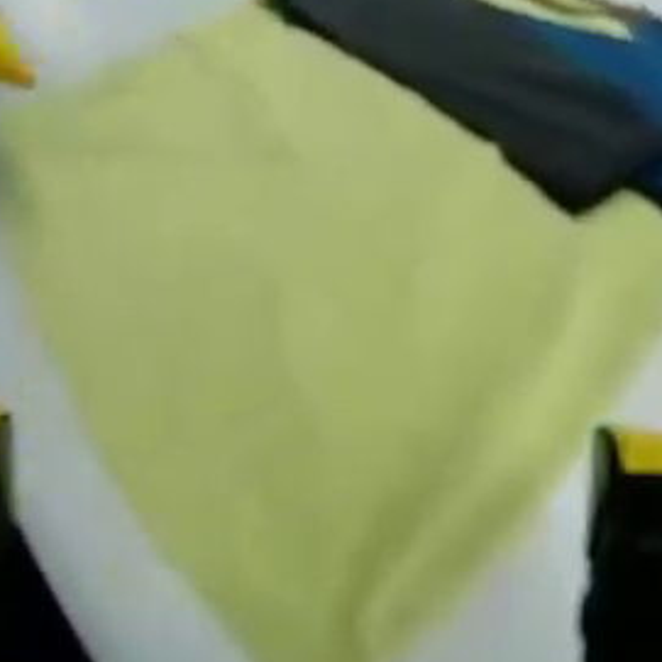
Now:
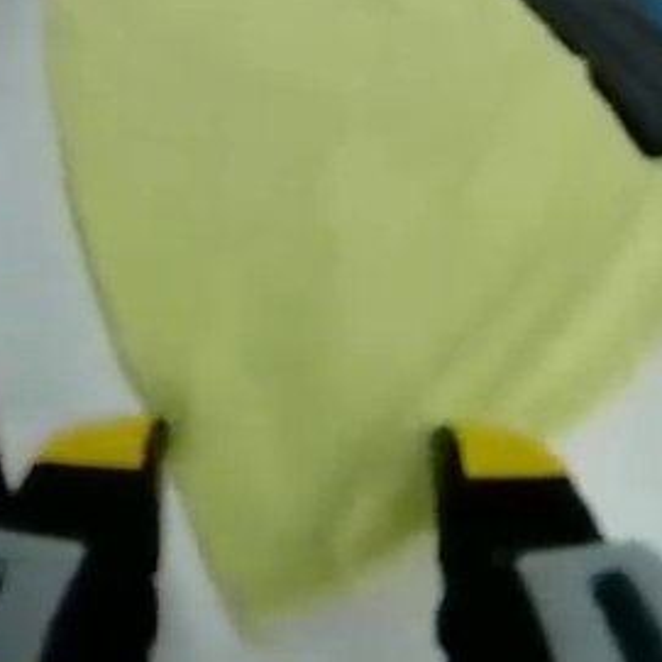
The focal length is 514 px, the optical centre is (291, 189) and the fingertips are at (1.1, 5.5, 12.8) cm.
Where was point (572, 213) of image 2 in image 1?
[509, 301]
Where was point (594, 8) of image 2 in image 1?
[497, 83]
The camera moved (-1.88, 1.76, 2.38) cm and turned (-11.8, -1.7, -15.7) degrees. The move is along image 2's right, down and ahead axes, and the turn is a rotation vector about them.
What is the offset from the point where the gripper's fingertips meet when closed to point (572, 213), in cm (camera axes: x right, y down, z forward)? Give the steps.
Same point in image 1: (509, 301)
Lens distortion: too large to triangulate
Depth ≈ 15.6 cm
Right of the camera ≈ 9.5 cm
Down from the camera ≈ 0.8 cm
Offset = (right, down, depth) − fingertips = (9.5, 0.8, 15.6) − (1.1, 5.5, 12.8) = (8.4, -4.7, 2.8) cm
Between the fingers? no
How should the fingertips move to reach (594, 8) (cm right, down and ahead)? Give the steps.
Same point in image 1: (497, 83)
Lens distortion: too large to triangulate
Depth ≈ 22.5 cm
Right of the camera ≈ 16.0 cm
Down from the camera ≈ -9.6 cm
Offset = (right, down, depth) − fingertips = (16.0, -9.6, 22.5) − (1.1, 5.5, 12.8) = (14.9, -15.1, 9.7) cm
Between the fingers? no
